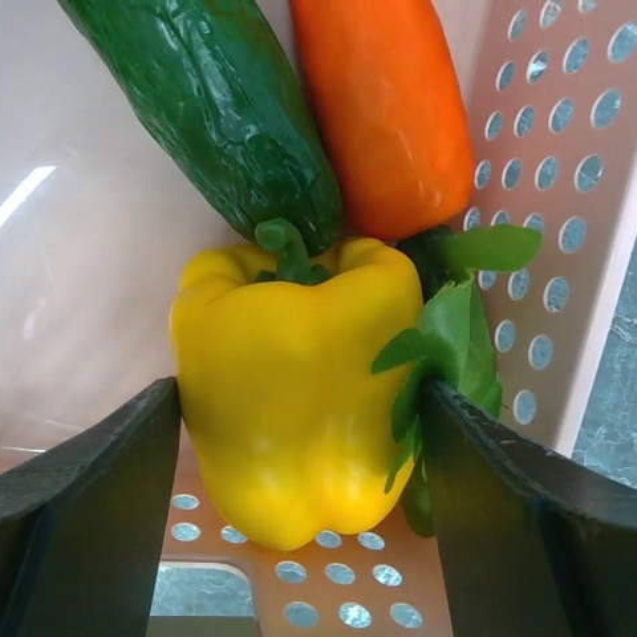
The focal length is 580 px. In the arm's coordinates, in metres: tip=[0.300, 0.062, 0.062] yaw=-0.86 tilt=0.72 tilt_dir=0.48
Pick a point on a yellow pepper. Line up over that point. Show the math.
Yellow pepper: at (288, 385)
Spot straight below the gripper: (301, 391)
Gap right in the picture: about -0.006 m
Gap up in the picture: about 0.008 m
Picture right, in the arm's axes = (cos(yaw), sin(yaw)) = (cos(-0.86), sin(-0.86)) = (0.652, -0.758)
Picture up, in the arm's axes = (-sin(yaw), cos(yaw)) = (0.758, 0.652)
Move = gap right * picture right + gap up * picture up = -0.006 * (0.652, -0.758) + 0.008 * (0.758, 0.652) = (0.002, 0.010) m
New position = tip + move = (0.300, 0.062) + (0.002, 0.010) = (0.302, 0.072) m
Length of the move = sqrt(0.002^2 + 0.010^2) = 0.010 m
Lined up already (within 0.02 m)? 0.010 < 0.02, so yes
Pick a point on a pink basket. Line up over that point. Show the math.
Pink basket: at (560, 199)
Spot straight below the gripper: (301, 391)
Gap right in the picture: about 0.063 m
Gap up in the picture: about 0.049 m
Picture right, in the arm's axes = (cos(yaw), sin(yaw)) = (cos(-0.86), sin(-0.86)) = (0.652, -0.758)
Picture up, in the arm's axes = (-sin(yaw), cos(yaw)) = (0.758, 0.652)
Move = gap right * picture right + gap up * picture up = 0.063 * (0.652, -0.758) + 0.049 * (0.758, 0.652) = (0.078, -0.016) m
New position = tip + move = (0.300, 0.062) + (0.078, -0.016) = (0.378, 0.046) m
Length of the move = sqrt(0.078^2 + (-0.016)^2) = 0.080 m
Lined up already (within 0.02 m)? 0.080 >= 0.02, so no
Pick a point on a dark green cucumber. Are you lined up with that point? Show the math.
Dark green cucumber: at (215, 113)
Spot straight below the gripper: (301, 391)
Gap right in the picture: about -0.019 m
Gap up in the picture: about 0.069 m
Picture right, in the arm's axes = (cos(yaw), sin(yaw)) = (cos(-0.86), sin(-0.86)) = (0.652, -0.758)
Picture up, in the arm's axes = (-sin(yaw), cos(yaw)) = (0.758, 0.652)
Move = gap right * picture right + gap up * picture up = -0.019 * (0.652, -0.758) + 0.069 * (0.758, 0.652) = (0.040, 0.059) m
New position = tip + move = (0.300, 0.062) + (0.040, 0.059) = (0.340, 0.121) m
Length of the move = sqrt(0.040^2 + 0.059^2) = 0.071 m
Lined up (within 0.02 m)? 0.071 >= 0.02, so no
